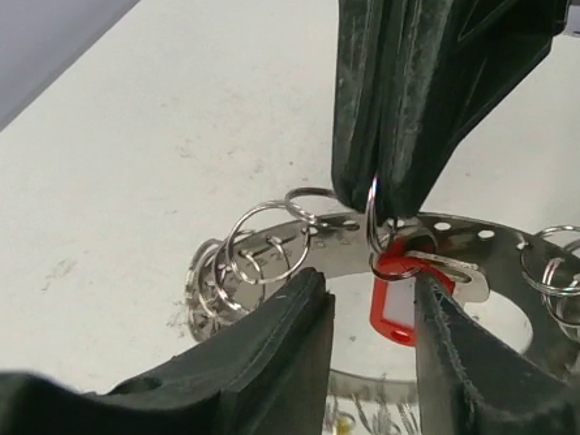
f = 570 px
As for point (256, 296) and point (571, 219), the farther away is point (571, 219).
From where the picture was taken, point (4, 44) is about 76.6 cm away.
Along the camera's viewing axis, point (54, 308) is 57.2 cm out.
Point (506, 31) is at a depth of 14.4 cm.
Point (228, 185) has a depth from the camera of 62.5 cm.
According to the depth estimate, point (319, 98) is 68.3 cm from the camera.
